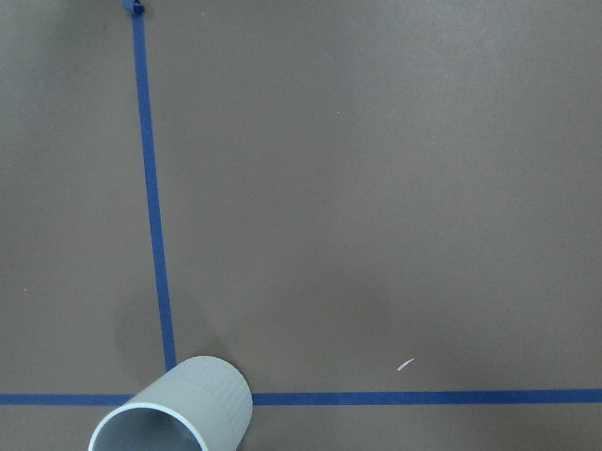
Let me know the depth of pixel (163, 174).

I'd say 35.5 centimeters.

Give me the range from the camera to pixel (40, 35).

About 36.9 centimeters.

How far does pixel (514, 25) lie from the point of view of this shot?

It's 30.5 centimeters away.

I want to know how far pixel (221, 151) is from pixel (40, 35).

Just about 19.1 centimeters.

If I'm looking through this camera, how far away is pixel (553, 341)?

It's 31.0 centimeters away.

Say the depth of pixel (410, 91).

I'd estimate 31.9 centimeters.

